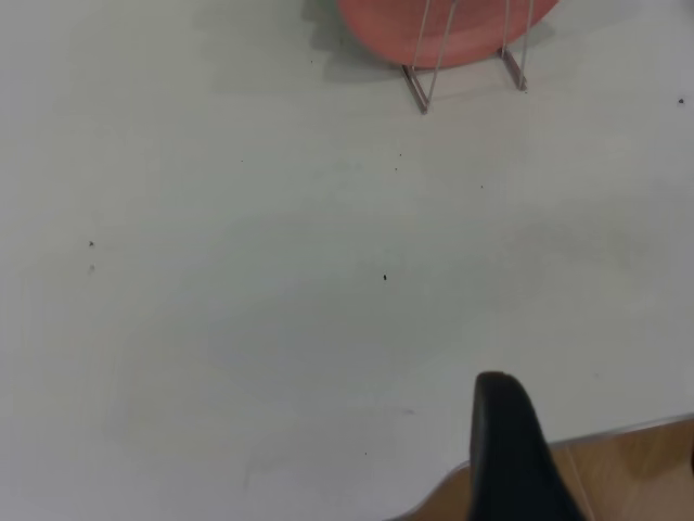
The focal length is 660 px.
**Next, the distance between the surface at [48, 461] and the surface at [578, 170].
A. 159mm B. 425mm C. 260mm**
B

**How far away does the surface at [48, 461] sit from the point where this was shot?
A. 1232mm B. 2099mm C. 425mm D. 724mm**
C

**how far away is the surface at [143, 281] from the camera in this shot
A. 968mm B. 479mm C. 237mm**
B

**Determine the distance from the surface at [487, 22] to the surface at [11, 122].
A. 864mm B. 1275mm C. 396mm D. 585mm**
C

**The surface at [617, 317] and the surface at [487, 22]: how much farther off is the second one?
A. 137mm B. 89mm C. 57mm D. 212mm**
B

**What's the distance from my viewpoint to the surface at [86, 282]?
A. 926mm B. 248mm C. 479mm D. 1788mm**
C

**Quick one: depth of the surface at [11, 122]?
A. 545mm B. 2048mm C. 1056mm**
A

